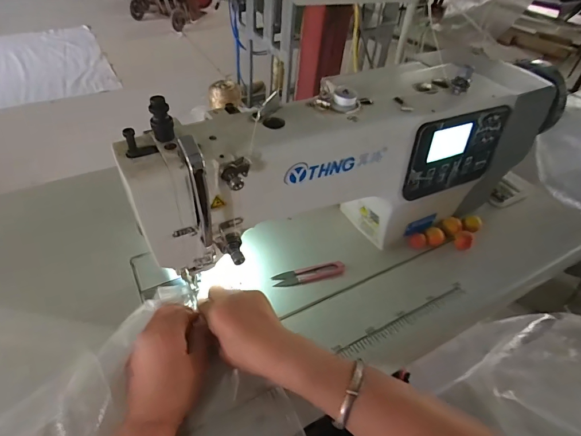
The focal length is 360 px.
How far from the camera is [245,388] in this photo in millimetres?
387

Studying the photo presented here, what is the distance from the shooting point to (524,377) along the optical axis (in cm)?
73.9

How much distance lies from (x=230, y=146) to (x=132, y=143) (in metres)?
0.083

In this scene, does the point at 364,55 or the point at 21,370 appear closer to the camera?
the point at 21,370

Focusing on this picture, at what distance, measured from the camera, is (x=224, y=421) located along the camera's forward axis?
14.24 inches

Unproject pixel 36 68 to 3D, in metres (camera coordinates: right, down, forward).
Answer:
(-1.646, -0.967, 2.277)

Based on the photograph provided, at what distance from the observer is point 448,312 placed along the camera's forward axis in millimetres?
485

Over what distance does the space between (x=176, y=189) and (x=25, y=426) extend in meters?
0.237

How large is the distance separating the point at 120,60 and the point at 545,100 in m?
2.640

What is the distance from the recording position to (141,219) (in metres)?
0.311

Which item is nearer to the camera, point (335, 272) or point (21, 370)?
point (21, 370)

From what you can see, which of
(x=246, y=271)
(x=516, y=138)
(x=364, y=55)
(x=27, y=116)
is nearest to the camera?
(x=246, y=271)

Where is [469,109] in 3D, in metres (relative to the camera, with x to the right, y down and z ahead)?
(0.214, -0.130, 0.441)

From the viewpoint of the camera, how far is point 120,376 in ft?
1.106

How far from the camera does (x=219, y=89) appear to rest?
6.070ft

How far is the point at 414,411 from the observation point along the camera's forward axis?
1.076 feet

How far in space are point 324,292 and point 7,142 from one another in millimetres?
1426

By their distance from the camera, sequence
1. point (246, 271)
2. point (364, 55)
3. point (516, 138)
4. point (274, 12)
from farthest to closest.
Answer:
point (274, 12) > point (364, 55) > point (516, 138) > point (246, 271)

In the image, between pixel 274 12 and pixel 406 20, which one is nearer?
pixel 406 20

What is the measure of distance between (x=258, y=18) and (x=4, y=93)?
1.583m

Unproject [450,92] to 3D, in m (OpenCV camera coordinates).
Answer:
(0.187, -0.147, 0.430)

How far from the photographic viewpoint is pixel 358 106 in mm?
393

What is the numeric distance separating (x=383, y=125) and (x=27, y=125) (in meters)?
1.494
